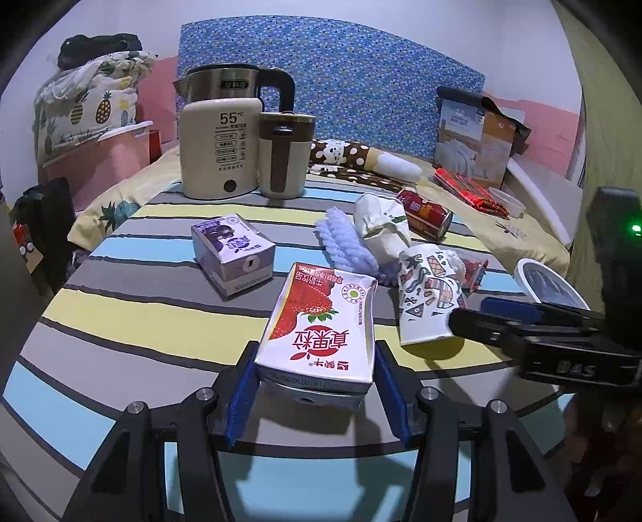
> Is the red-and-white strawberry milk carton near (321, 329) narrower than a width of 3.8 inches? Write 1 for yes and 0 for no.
1
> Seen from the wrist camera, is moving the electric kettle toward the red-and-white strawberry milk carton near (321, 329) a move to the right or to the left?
right
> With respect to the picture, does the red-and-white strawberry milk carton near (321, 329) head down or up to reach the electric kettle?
up
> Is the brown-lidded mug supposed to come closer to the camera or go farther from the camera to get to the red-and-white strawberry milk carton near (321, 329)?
closer
